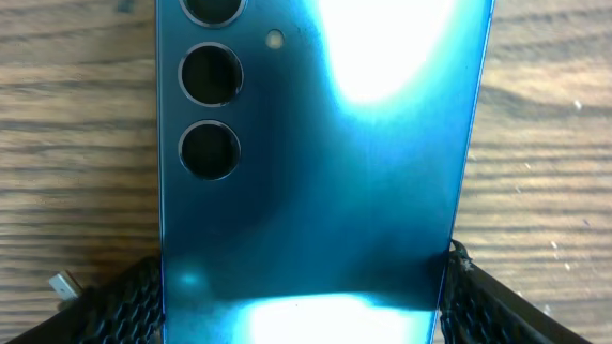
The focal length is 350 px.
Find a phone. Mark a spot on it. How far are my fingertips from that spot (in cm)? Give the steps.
Where the fingertips would meet: pixel (286, 275), depth ~ 9.5 cm
Phone: pixel (321, 50), depth ~ 7.9 cm
Forward = object depth - fingertip depth = 7.9 - 9.5 = -1.6 cm
Right of the fingertips ~ 0.8 cm
Down from the fingertips ~ -5.7 cm
Total distance = sqrt(forward**2 + right**2 + down**2) = sqrt((-1.6)**2 + 0.8**2 + (-5.7)**2) = 6.0 cm
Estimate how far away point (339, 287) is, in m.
0.092
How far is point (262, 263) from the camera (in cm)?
9.0
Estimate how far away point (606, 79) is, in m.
0.093
